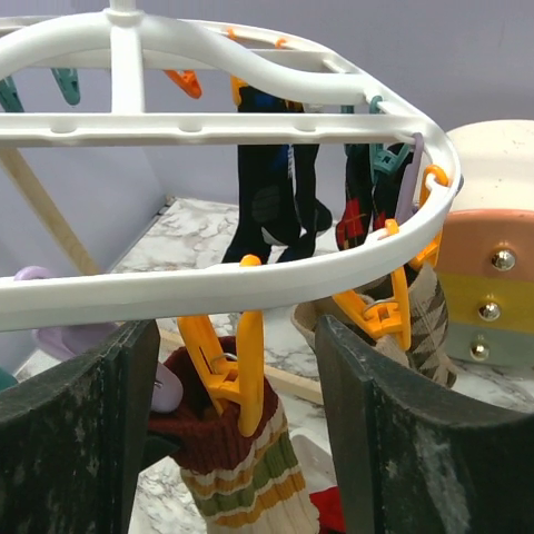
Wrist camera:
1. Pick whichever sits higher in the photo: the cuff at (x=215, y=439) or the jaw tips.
the jaw tips
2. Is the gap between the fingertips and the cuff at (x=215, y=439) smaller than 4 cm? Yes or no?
no
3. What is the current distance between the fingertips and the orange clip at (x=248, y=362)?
1.8 cm
